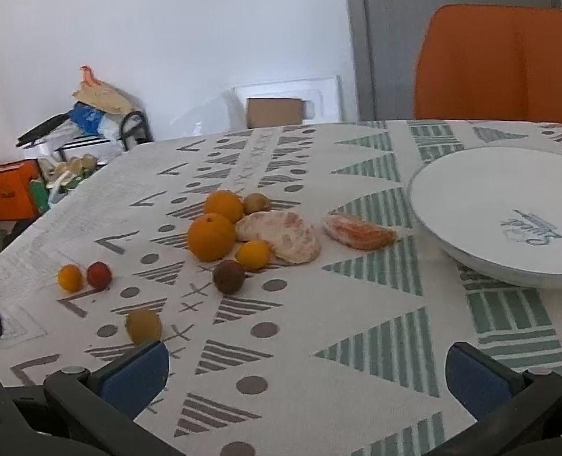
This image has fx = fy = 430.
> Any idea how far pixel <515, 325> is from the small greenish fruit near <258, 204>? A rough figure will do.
About 0.25 metres apart.
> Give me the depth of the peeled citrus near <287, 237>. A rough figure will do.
Close to 0.36 metres.
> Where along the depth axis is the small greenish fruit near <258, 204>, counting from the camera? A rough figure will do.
Around 0.41 metres.
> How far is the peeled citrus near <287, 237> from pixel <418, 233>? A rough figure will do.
About 0.11 metres apart.
